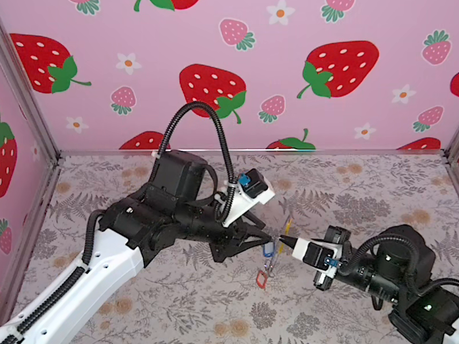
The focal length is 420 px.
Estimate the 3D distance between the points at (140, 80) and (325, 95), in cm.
49.2
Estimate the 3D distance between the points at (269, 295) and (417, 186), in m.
0.537
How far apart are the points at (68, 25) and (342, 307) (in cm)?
89.0
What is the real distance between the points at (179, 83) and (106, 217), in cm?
65.3
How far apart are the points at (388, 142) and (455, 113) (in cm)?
19.2
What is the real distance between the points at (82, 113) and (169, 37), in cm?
35.0
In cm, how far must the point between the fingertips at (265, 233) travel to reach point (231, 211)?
13.1
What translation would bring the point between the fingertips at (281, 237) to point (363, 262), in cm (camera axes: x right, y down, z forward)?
11.2, 3.0, -7.9
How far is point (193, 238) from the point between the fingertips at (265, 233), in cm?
14.2
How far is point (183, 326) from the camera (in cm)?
91.1
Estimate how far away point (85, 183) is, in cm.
117.6
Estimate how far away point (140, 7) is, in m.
0.947
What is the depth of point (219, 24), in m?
0.983
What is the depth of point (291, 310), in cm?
93.3
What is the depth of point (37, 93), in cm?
111.3
